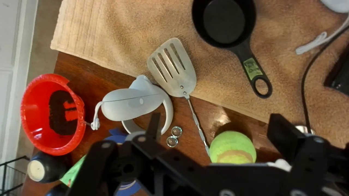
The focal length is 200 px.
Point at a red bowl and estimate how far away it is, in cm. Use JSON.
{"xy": [25, 114], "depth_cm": 38.1}
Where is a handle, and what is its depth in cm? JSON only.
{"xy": [245, 54], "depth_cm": 26.5}
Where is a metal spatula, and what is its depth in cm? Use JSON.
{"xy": [174, 68], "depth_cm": 31.5}
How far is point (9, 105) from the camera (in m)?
1.398
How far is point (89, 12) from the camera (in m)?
0.370
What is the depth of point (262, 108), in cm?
29.6
